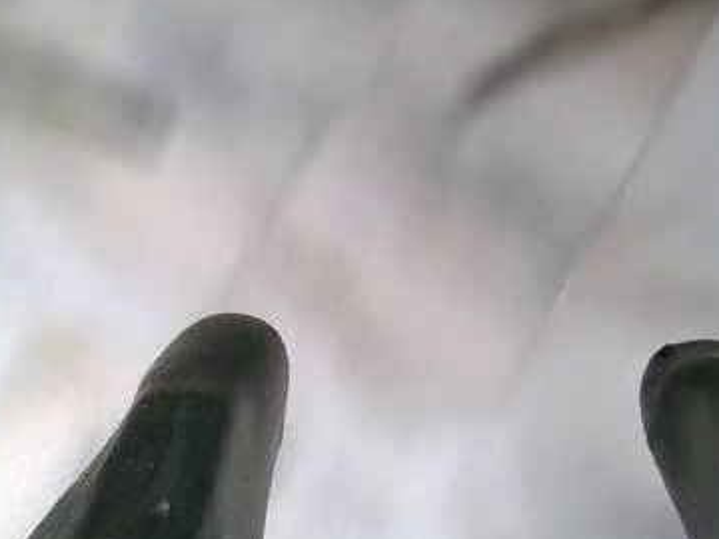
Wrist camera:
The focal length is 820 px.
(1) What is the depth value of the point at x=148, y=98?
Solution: About 87.8 centimetres
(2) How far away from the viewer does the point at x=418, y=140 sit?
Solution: About 87.3 centimetres
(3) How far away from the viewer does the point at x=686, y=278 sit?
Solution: About 82.3 centimetres
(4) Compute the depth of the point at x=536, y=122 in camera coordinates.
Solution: About 88.2 centimetres
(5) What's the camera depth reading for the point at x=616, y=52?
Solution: About 91.3 centimetres
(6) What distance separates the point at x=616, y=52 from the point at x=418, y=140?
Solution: About 25.7 centimetres
